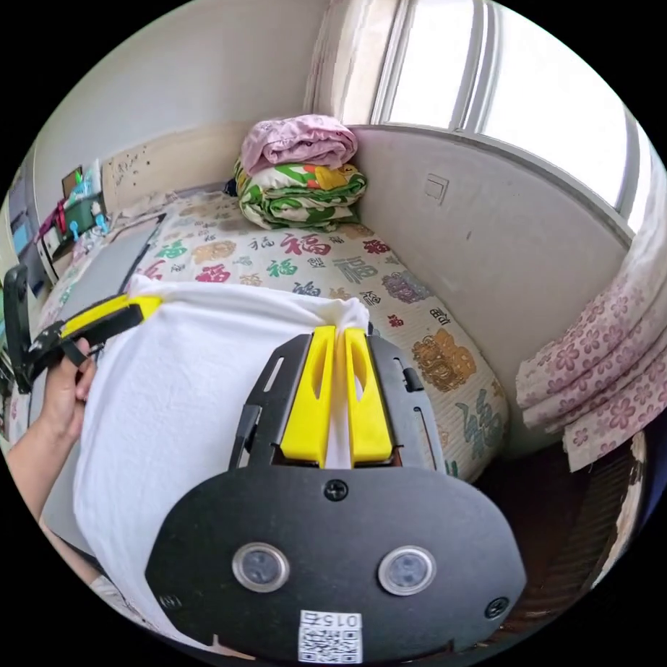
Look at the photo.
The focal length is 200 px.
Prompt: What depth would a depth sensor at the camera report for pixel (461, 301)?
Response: 637 mm

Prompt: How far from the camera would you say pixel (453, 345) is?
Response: 599 mm

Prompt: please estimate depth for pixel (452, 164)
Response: 484 mm

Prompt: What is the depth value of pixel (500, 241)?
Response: 442 mm

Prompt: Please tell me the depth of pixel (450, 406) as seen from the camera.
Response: 464 mm

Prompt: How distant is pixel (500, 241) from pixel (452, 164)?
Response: 327 mm

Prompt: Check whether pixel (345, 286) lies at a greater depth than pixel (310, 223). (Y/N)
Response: N

